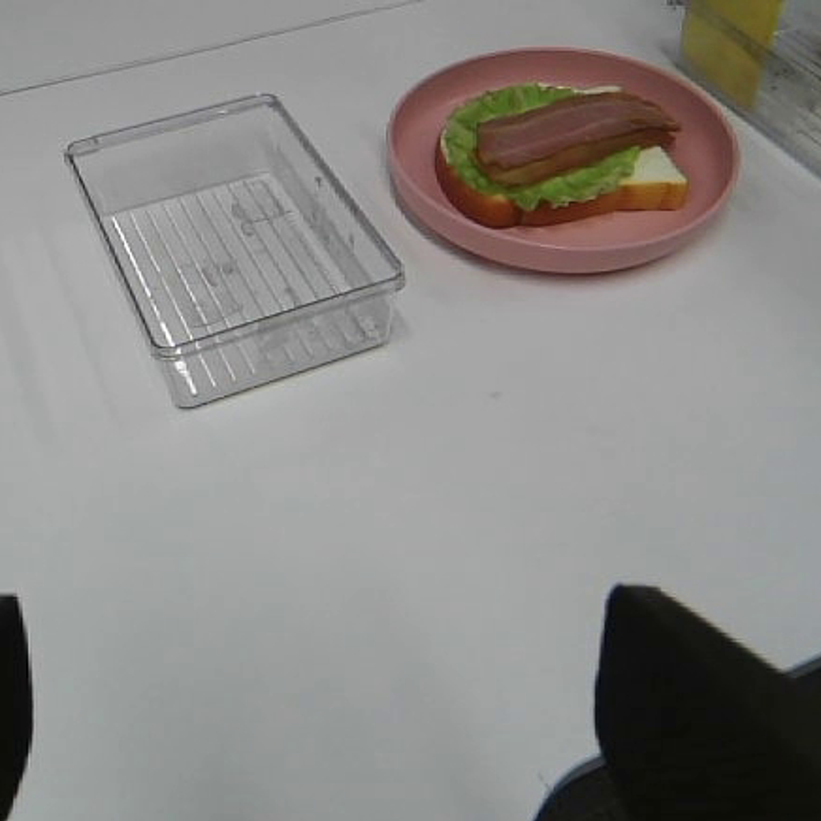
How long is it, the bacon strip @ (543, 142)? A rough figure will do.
Best guess, 12 centimetres.
